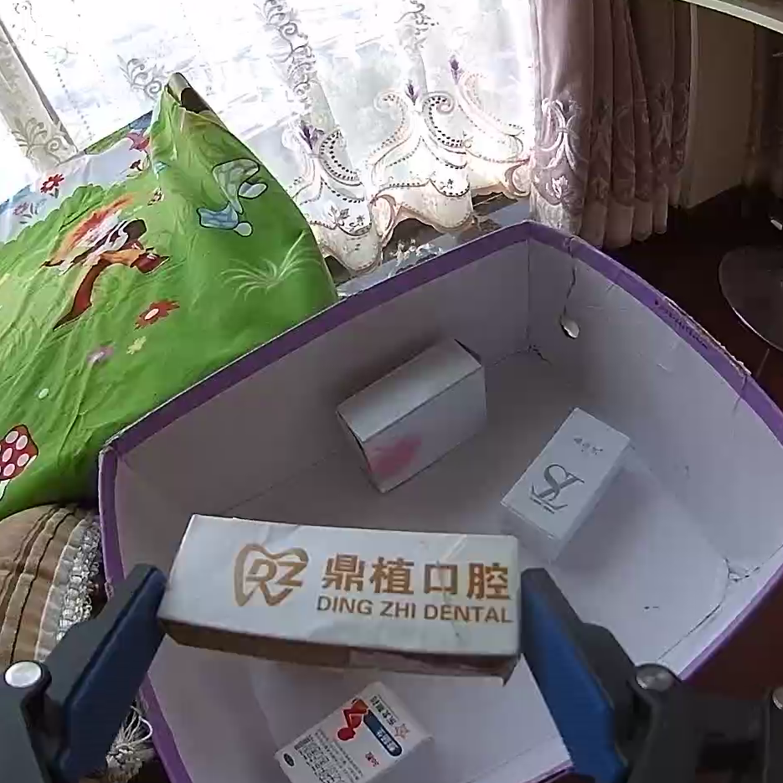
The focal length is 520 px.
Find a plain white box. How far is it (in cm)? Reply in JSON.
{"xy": [409, 413], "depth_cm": 29.2}
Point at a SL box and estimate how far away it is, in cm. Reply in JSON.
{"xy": [569, 488], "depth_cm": 26.8}
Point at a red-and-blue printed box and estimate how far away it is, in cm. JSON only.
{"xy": [359, 756], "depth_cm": 21.2}
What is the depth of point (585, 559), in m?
0.274
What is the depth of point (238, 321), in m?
0.315
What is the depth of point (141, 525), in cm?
27.5
